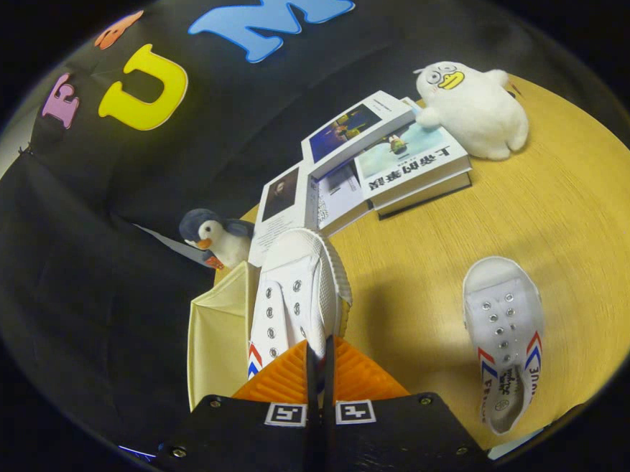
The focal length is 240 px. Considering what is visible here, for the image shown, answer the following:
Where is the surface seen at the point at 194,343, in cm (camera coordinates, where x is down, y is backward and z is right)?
(20.4, -31.9, -20.5)

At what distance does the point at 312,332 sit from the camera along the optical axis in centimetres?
12.6

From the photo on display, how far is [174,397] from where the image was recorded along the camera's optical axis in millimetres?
619

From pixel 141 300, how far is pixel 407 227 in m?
1.068

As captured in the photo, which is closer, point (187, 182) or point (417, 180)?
point (417, 180)

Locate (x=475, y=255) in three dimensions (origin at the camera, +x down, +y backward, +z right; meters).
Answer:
(0.026, -0.253, 0.208)

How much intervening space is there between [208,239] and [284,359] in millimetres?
448

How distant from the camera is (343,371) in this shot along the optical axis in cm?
9.5

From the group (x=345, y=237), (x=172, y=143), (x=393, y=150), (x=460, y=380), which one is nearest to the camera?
(x=460, y=380)

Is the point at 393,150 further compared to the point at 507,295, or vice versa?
the point at 393,150

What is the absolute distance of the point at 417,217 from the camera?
342 millimetres

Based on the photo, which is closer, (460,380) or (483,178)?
(460,380)

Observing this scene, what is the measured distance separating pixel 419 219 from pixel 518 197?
0.165 metres

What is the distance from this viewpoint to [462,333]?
222mm

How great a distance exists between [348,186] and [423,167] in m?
0.177

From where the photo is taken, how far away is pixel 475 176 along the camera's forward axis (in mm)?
294

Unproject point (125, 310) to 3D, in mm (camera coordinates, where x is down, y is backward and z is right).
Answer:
(349, -712, -815)

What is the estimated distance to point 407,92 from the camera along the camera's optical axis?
541mm

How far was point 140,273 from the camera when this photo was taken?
2.768ft

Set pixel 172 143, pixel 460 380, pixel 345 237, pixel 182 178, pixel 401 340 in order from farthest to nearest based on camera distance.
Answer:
pixel 182 178
pixel 172 143
pixel 345 237
pixel 401 340
pixel 460 380

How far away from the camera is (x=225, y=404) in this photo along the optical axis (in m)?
0.060

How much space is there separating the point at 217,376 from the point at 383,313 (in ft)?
0.976

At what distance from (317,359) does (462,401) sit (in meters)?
0.243
